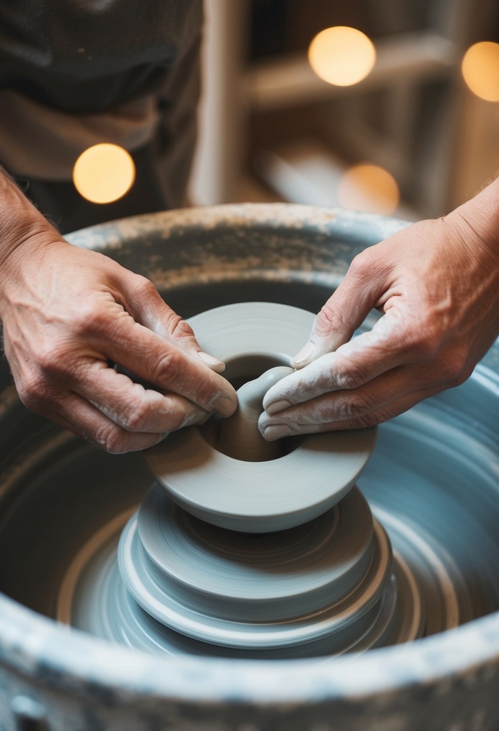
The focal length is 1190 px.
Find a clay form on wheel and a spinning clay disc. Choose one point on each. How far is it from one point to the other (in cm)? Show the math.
Clay form on wheel: pixel (250, 531), depth: about 59.1 cm
Spinning clay disc: pixel (264, 478), depth: about 59.6 cm
Difference in the image plane: about 2.7 cm
Depth difference = 59.6 - 59.1 = 0.5 cm
Total distance = sqrt(difference in the image plane^2 + depth difference^2) = sqrt(2.7^2 + 0.5^2) = 2.7 cm
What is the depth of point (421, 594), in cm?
69.0
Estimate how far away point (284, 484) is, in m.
0.593
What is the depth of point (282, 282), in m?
0.772
